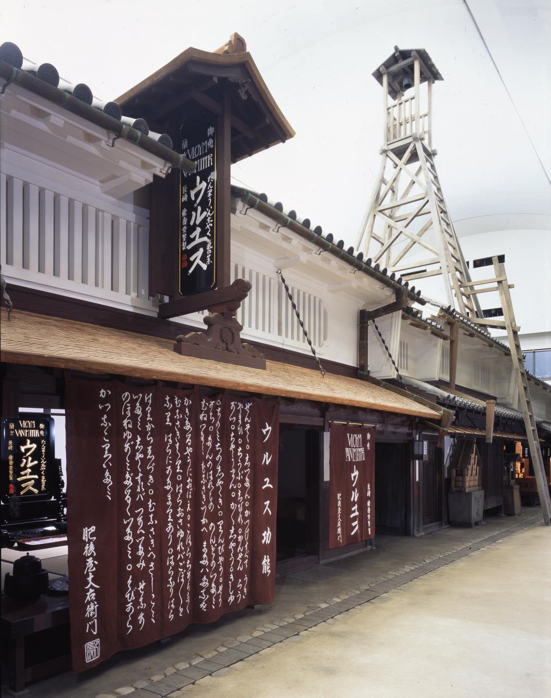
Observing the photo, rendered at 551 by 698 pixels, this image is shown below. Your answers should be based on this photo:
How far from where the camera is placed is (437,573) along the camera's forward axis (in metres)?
9.10

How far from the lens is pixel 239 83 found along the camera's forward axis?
20.0ft

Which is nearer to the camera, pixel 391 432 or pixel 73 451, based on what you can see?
pixel 73 451

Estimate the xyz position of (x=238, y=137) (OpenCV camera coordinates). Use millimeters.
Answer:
(-452, -2601, 6730)

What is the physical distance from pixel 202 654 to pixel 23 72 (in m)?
5.30

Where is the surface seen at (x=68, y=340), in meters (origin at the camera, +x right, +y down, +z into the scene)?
(-1.66, -0.07, 4.40)

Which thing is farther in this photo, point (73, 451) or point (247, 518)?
point (247, 518)

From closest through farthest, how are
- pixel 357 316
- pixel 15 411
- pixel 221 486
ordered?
1. pixel 15 411
2. pixel 221 486
3. pixel 357 316

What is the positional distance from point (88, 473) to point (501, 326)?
13.5 meters

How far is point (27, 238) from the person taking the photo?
520 centimetres

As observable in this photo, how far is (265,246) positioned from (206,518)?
3862mm

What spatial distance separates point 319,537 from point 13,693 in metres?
5.59

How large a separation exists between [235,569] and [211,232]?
150 inches

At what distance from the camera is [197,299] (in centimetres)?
596

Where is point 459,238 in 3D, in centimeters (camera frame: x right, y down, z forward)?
(953, -572, 2839)

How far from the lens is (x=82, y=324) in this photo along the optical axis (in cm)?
539

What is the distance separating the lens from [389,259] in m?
19.3

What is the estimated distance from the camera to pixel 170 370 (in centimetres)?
457

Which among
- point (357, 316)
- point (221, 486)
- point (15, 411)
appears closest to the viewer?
point (15, 411)

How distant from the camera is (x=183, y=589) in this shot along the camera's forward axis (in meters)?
5.61

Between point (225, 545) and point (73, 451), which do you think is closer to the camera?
point (73, 451)

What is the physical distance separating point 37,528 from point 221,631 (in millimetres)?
4736

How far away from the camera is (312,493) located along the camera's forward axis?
918 cm
